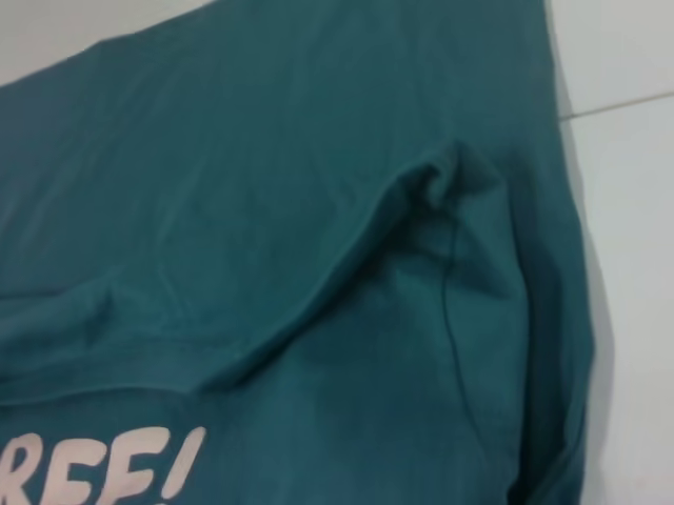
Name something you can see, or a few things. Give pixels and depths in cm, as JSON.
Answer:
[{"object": "shirt", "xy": [263, 190], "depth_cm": 38.5}, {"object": "lettering", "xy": [100, 469], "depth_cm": 32.4}]

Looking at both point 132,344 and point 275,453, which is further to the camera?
point 132,344

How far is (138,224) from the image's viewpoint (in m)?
0.417

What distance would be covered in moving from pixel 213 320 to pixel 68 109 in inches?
11.36

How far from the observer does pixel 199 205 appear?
15.83 inches

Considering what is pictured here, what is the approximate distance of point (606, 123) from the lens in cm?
31.1

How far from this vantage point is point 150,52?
52.7 centimetres

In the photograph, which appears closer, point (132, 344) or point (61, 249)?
point (132, 344)

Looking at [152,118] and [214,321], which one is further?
[152,118]

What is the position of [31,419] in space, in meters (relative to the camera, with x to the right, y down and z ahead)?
(-0.176, 0.093, 0.362)

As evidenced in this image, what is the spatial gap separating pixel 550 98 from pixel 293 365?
0.620 feet

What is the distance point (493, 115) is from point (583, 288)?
0.114 meters

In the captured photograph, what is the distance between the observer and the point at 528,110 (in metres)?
0.332

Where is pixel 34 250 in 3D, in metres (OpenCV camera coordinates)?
(-0.215, -0.002, 0.448)

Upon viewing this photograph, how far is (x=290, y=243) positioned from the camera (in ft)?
1.158

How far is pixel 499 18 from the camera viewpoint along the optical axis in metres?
0.377

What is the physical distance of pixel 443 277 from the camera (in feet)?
0.985
